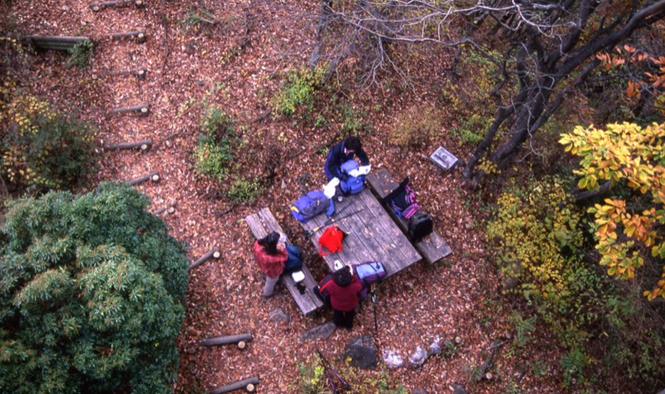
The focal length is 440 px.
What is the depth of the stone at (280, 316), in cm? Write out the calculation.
Endpoints: (268, 316), (289, 316)
Real size ≈ 34.4 cm
Size in pixels = 289 - 268 = 21 px
Depth = focal length × real size / size in pixels = 440 × 34.4 / 21 = 720.8 cm
